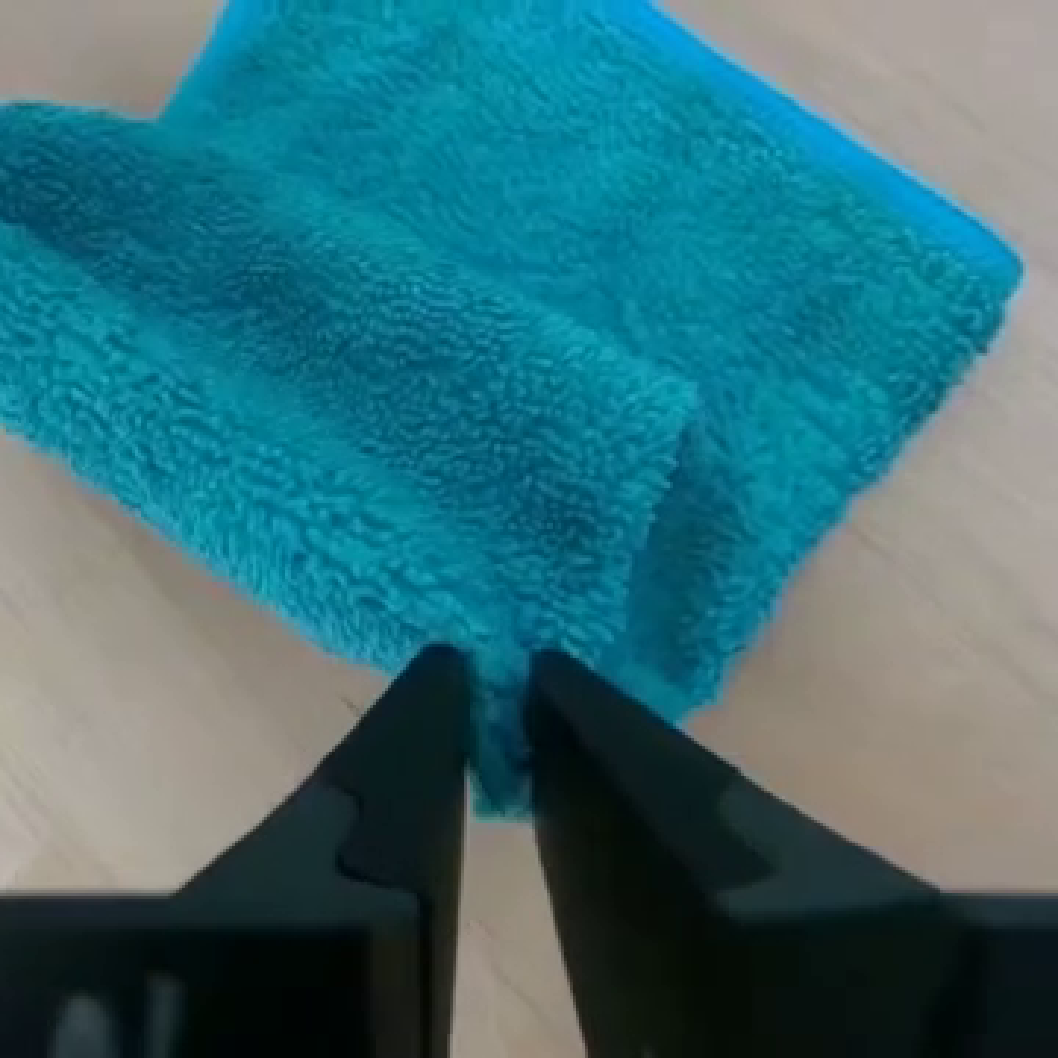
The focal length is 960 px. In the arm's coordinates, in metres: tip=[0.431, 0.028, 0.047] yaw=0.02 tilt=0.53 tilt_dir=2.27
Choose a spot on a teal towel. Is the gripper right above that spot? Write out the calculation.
Teal towel: pixel (486, 321)
Spot straight below the gripper: (606, 655)
Gap right in the picture ≈ -0.014 m
Gap up in the picture ≈ 0.051 m
Picture right, in the arm's axes = (cos(yaw), sin(yaw)) = (cos(0.02), sin(0.02)) = (1.000, 0.020)
Picture up, in the arm's axes = (-sin(yaw), cos(yaw)) = (-0.020, 1.000)
Move = gap right × picture right + gap up × picture up = -0.014 × (1.000, 0.020) + 0.051 × (-0.020, 1.000) = (-0.015, 0.051) m
Target = tip + move = (0.431, 0.028) + (-0.015, 0.051) = (0.416, 0.079) m
Distance to move = √((-0.015)² + 0.051²) = 0.053 m
Lined up (within 0.02 m)? 0.053 ≥ 0.02, so no
